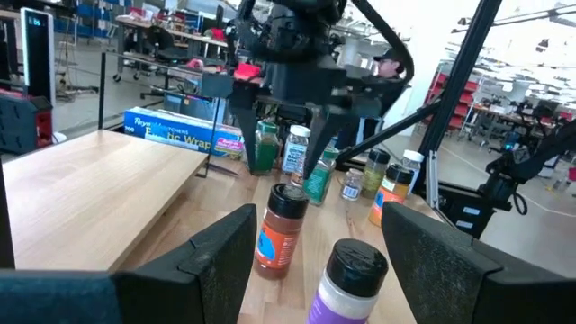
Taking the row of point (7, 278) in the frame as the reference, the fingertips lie above it.
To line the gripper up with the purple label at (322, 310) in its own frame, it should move 15 mm to the right and 128 mm down.
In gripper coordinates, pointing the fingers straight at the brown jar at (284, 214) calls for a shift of 16 mm to the left and 100 mm down.
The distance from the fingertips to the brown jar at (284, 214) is 203 mm.
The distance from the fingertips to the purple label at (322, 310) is 150 mm.
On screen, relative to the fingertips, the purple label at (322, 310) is lower.
